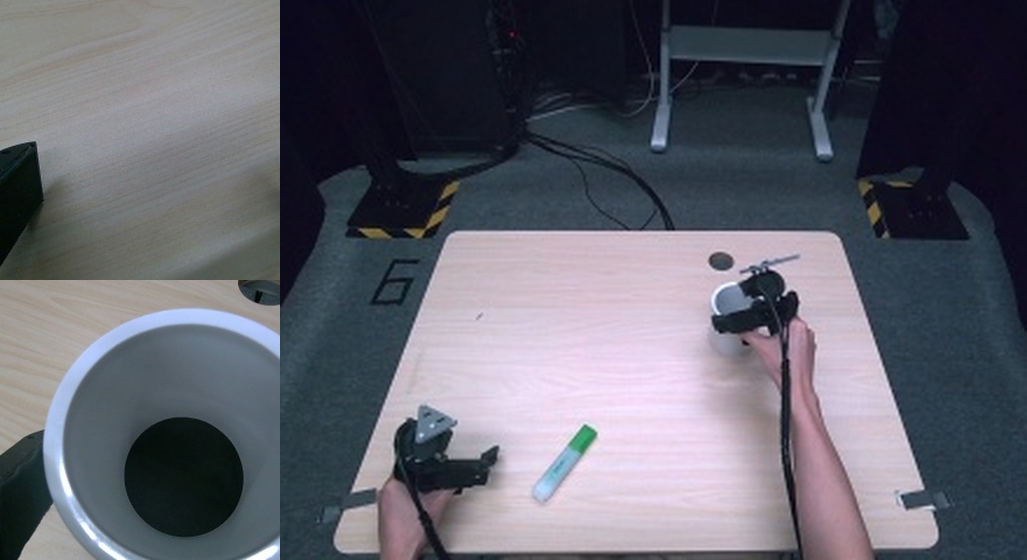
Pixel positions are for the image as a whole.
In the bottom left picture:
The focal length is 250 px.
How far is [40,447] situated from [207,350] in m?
0.060

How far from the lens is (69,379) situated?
7.7 cm

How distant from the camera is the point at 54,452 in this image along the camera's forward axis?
0.071m

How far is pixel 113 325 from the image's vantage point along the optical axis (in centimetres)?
21.5

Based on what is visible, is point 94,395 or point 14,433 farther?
point 14,433

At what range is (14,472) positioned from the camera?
0.208 ft

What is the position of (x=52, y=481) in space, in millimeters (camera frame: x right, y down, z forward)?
(-23, 16, 68)

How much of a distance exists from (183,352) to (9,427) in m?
0.156

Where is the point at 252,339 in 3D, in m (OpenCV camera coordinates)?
(0.033, -0.024, 0.072)

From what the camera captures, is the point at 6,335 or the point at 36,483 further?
the point at 6,335

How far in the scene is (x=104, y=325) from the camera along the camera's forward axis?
21.7cm

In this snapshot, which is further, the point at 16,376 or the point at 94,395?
the point at 16,376

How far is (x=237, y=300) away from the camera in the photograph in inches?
8.17

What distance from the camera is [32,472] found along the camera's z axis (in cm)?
7.0

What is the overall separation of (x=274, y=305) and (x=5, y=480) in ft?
0.770

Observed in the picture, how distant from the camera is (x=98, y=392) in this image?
8.6cm
